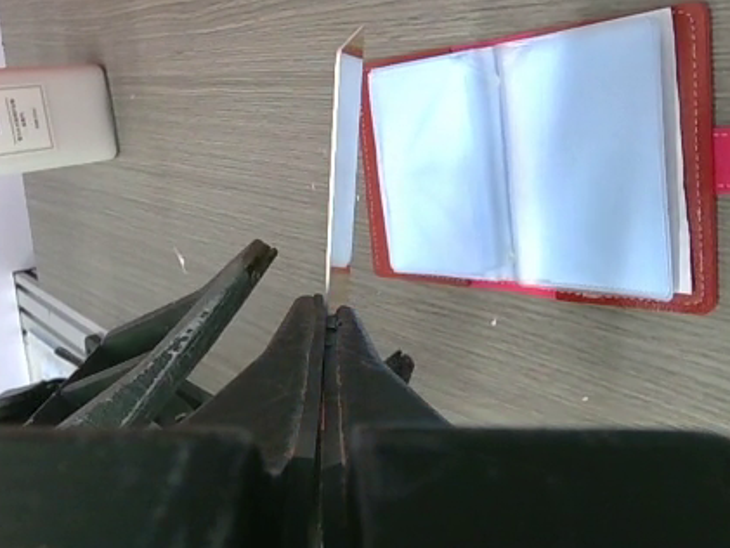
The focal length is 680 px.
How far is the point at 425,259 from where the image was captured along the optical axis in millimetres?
312

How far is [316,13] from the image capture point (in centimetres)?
33.3

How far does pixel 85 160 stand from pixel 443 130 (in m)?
0.327

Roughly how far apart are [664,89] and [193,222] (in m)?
0.326

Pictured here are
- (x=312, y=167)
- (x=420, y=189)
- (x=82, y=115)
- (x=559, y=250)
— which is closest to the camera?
(x=559, y=250)

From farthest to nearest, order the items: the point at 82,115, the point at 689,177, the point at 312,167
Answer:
the point at 82,115 > the point at 312,167 > the point at 689,177

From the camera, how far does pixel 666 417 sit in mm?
257

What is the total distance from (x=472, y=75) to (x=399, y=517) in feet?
0.848

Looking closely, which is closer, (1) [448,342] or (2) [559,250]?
(2) [559,250]

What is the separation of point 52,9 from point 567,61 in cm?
47.7

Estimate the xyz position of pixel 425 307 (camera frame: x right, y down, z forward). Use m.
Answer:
(0.029, 0.016, 0.331)

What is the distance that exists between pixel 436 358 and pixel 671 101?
161 mm

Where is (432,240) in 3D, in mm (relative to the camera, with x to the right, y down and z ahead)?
(30, -15, 306)

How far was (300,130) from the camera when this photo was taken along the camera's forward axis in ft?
1.192

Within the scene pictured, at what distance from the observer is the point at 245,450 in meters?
0.041

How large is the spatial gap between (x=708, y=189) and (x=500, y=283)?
95 millimetres

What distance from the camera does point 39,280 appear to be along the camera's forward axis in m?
0.724

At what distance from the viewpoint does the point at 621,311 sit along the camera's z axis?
259 mm

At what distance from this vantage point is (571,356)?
0.918 feet

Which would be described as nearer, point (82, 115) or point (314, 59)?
point (314, 59)

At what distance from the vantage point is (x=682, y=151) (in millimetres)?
224

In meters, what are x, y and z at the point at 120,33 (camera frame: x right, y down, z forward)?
(-0.178, -0.174, 0.476)

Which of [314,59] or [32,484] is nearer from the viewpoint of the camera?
[32,484]
